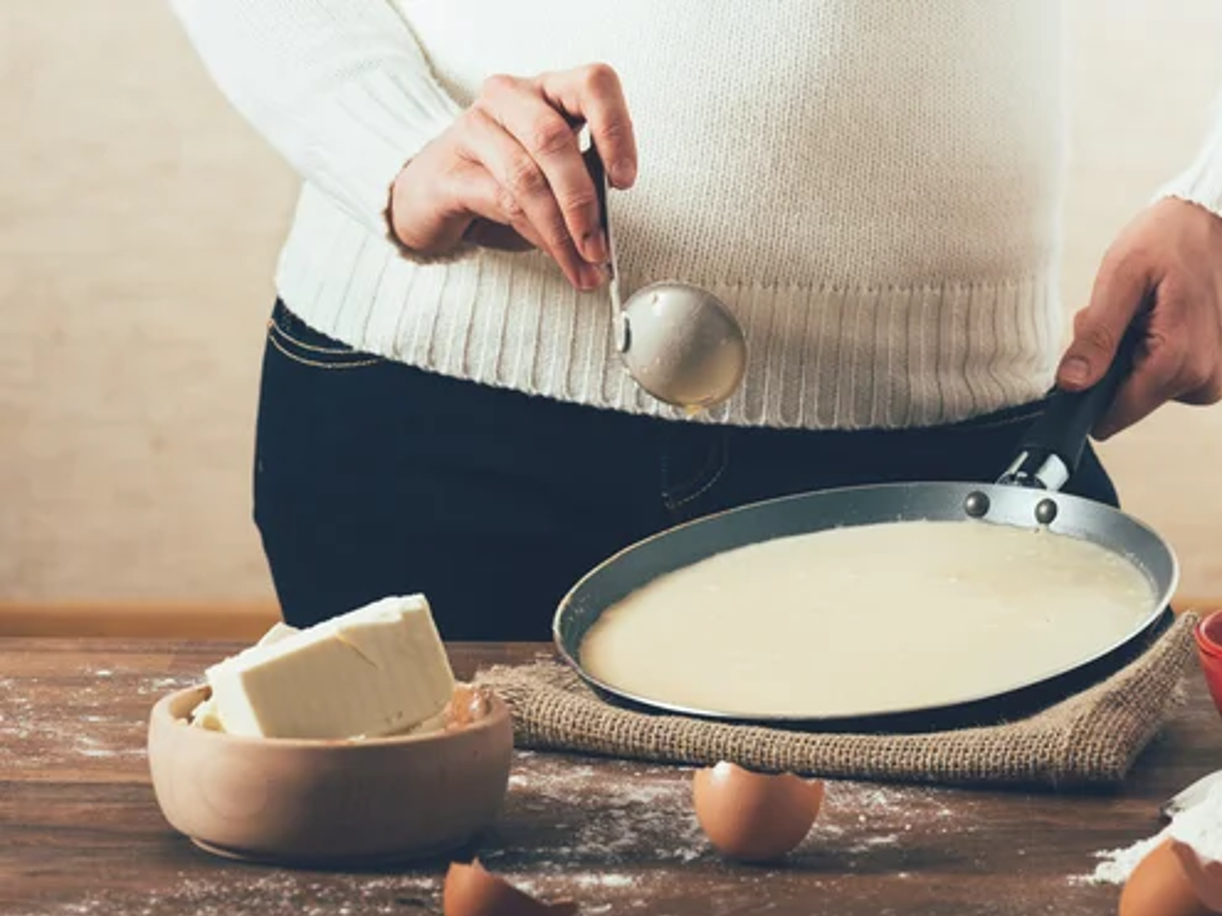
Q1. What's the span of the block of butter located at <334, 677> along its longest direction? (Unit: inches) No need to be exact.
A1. That's around 3 in.

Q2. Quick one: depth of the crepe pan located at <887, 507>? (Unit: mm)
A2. Somewhere near 1332 mm.

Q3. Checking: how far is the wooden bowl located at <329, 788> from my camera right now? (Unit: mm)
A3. About 971 mm from the camera.

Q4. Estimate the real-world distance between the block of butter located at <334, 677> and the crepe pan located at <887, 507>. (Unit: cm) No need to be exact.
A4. Best guess: 40 cm.

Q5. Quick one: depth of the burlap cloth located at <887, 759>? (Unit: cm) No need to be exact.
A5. Roughly 110 cm from the viewpoint.

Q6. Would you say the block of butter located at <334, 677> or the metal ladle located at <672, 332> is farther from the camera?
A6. That's the metal ladle.

